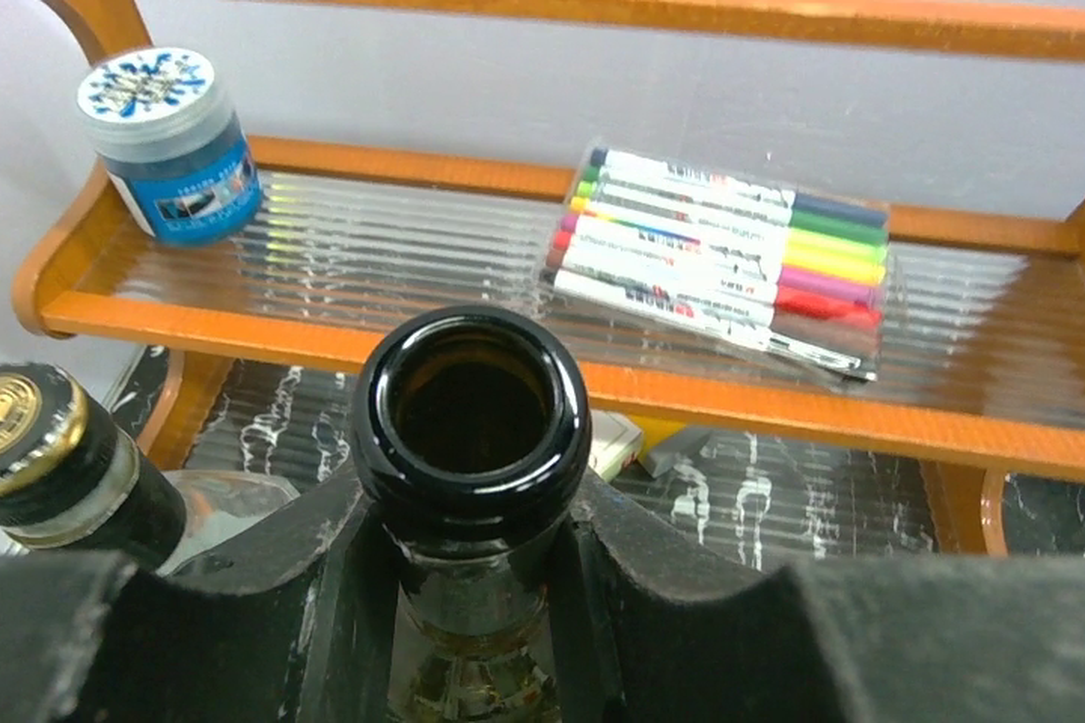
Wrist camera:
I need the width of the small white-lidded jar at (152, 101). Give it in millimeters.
Around 61 millimeters.

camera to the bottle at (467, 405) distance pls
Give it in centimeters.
Around 9.8 centimeters.

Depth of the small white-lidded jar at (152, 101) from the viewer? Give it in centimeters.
Around 27.4 centimeters.

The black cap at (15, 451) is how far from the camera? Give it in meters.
Around 0.116 meters.

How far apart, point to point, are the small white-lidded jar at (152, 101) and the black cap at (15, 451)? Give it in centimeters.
Around 21.1 centimeters.

